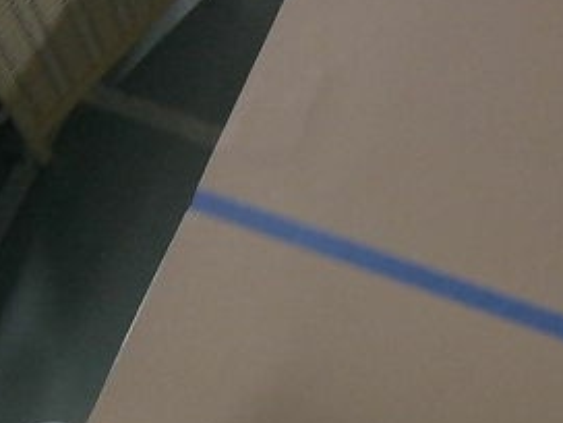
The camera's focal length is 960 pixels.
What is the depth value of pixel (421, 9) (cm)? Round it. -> It's roughly 44 cm from the lens.
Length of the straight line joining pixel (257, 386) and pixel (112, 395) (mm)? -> Around 57 mm.
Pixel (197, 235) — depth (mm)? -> Approximately 406 mm.
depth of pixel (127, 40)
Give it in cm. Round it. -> 137 cm or so.
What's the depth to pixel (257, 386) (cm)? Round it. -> Close to 38 cm.
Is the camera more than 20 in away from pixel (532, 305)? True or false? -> False.
